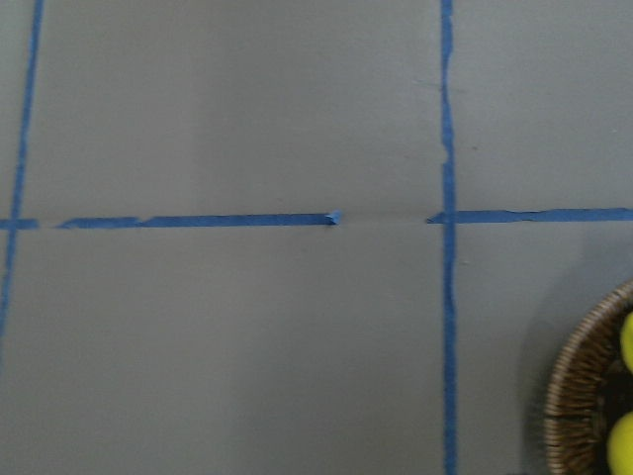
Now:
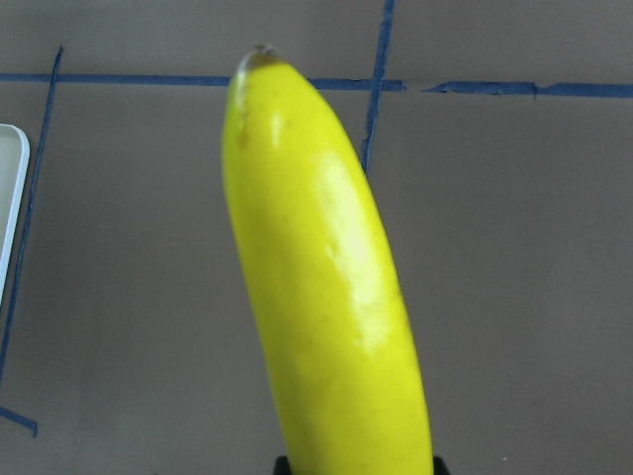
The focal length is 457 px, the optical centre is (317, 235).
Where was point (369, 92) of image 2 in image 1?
[7, 231]
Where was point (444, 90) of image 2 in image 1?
[70, 226]
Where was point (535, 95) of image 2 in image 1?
[138, 228]
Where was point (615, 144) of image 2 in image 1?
[198, 266]
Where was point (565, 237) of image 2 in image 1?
[168, 349]
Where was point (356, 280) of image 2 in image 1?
out of view
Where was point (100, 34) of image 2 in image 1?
out of view
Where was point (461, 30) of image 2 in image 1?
[80, 172]
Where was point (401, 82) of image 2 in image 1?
[34, 220]
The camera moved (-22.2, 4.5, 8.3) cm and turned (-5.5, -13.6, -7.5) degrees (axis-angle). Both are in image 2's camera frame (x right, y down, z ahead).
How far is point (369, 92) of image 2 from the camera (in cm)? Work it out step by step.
Same point in image 1: (7, 231)
Lens distortion: small
Without the rotation = (7, 231) rotated by (5.5, 13.6, 7.5) degrees = (149, 160)
Shift in x = 149 − 369 = -220 px
Pixels from centre = 149 − 317 = -168 px
Depth = (focal length × move right − pixels from centre × move ahead) / shift = (457 × (-22.2) − (-168) × 8.3) / (-220) = (-10145.4 − (-1394.4)) / (-220) = -8751 / (-220) = 39.8 cm
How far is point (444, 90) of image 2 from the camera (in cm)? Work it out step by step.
Same point in image 1: (70, 226)
Lens distortion: small
Without the rotation = (70, 226) rotated by (5.5, 13.6, 7.5) degrees = (200, 162)
Shift in x = 200 − 444 = -244 px
Pixels from centre = 200 − 317 = -117 px
Depth = (focal length × move right − pixels from centre × move ahead) / shift = (457 × (-22.2) − (-117) × 8.3) / (-244) = (-10145.4 − (-971.1)) / (-244) = -9174.3 / (-244) = 37.6 cm
